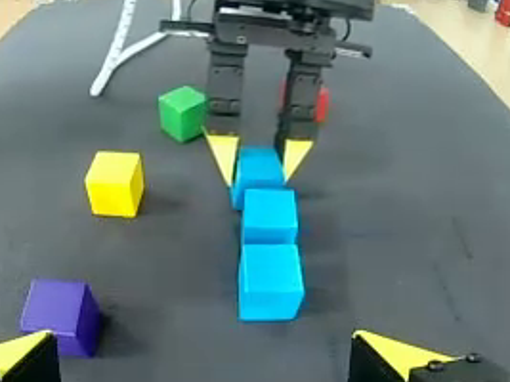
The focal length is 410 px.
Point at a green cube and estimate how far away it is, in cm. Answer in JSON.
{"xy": [182, 106], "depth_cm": 30.9}
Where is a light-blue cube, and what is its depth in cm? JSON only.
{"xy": [272, 275], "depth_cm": 19.8}
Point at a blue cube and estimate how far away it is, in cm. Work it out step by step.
Location: (258, 170)
Edge pixels: (235, 178), (283, 178)
Size in the image = 283 - 235 = 48 px
Actual size ≈ 3.1 cm
Distance from the camera = focal length × actual size / size in the image = 410 × 3.1 / 48 = 26.5 cm
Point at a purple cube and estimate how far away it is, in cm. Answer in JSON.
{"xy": [60, 306], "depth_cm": 18.0}
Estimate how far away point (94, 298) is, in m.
0.217
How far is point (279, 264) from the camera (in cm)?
20.3
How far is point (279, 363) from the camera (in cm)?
19.3
